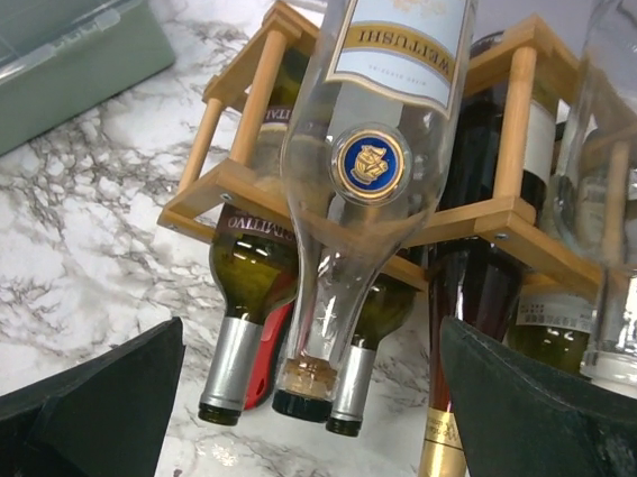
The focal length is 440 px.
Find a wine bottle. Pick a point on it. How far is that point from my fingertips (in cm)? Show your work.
Where the fingertips would meet: pixel (309, 329), depth: about 14.9 cm
Wine bottle: pixel (366, 155), depth: about 19.6 cm
Forward = object depth - fingertip depth = 19.6 - 14.9 = 4.7 cm
Right of the fingertips: about 2.3 cm
Down from the fingertips: about -7.1 cm
Total distance = sqrt(forward^2 + right^2 + down^2) = sqrt(4.7^2 + 2.3^2 + (-7.1)^2) = 8.8 cm
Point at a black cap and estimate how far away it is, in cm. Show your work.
Location: (309, 409)
Edges: (273, 400), (330, 413)
Apparent span = sqrt((330 - 273)^2 + (413 - 400)^2) = 58 px
True span: about 2.7 cm
Depth = focal length * true span / apparent span = 440 * 2.7 / 58 = 20.5 cm
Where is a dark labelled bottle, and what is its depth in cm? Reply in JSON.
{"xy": [387, 308], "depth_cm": 34.9}
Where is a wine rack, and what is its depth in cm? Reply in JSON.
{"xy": [531, 54], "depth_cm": 23.8}
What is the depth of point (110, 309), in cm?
50.0
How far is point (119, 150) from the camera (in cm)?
56.6
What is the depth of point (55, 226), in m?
0.547
